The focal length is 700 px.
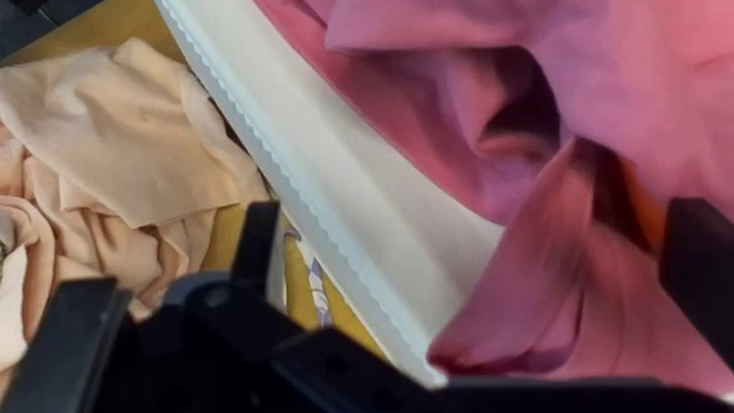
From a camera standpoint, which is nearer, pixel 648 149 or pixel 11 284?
pixel 648 149

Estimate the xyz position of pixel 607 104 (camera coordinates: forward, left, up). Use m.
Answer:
(0.177, -0.060, 0.026)

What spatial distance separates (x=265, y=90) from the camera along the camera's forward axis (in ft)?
0.860

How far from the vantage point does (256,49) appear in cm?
26.5

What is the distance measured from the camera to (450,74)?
0.230 metres

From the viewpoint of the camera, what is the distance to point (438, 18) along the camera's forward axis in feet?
0.675

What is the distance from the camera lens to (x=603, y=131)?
0.582 ft

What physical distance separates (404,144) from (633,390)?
16.9 centimetres

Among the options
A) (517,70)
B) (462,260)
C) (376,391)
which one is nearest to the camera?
(376,391)

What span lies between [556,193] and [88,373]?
12.8 centimetres

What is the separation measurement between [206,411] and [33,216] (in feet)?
1.013

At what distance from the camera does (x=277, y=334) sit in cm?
10.3

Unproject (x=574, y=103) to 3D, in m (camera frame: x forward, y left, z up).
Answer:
(0.182, -0.054, 0.027)

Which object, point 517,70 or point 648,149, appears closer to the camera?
point 648,149

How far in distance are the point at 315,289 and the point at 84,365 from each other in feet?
1.027

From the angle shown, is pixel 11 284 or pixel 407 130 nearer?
pixel 407 130

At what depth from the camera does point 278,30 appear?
0.262 m

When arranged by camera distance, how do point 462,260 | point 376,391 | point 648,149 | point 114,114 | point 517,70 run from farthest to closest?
point 114,114 → point 462,260 → point 517,70 → point 648,149 → point 376,391

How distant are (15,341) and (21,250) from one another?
0.176 ft

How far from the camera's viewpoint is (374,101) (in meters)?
0.256

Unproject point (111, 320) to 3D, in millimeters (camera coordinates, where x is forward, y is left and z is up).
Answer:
(106, 38, -17)

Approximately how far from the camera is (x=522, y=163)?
0.242 meters

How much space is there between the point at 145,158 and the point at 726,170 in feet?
0.974
